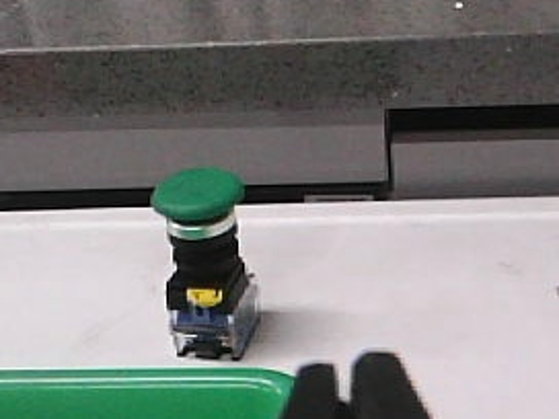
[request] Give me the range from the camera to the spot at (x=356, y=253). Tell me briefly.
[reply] The camera is separated from the spot at (x=356, y=253) by 0.514 m.
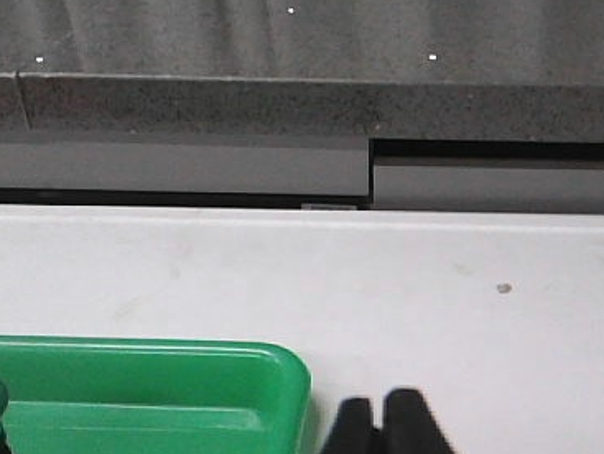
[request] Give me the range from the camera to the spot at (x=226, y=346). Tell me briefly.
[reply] The camera is separated from the spot at (x=226, y=346) by 0.394 m.
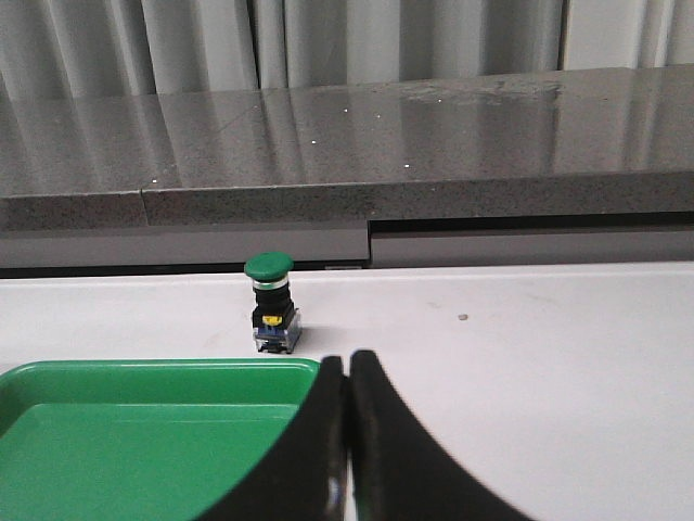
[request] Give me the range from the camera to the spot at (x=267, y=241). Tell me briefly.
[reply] The camera is separated from the spot at (x=267, y=241) by 0.563 m.
